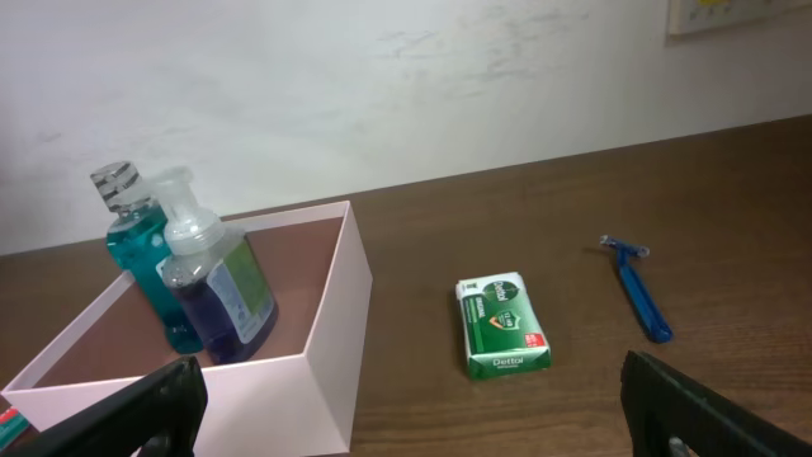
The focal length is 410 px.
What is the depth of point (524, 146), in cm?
60.9
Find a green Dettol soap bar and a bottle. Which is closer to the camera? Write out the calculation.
Green Dettol soap bar: at (505, 340), depth ≈ 28.9 cm
Bottle: at (216, 283), depth ≈ 32.3 cm
Compare the depths: 28.9 < 32.3
Answer: green Dettol soap bar
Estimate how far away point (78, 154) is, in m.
0.625
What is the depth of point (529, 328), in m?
0.294
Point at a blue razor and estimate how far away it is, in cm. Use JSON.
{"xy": [655, 325], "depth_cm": 29.7}
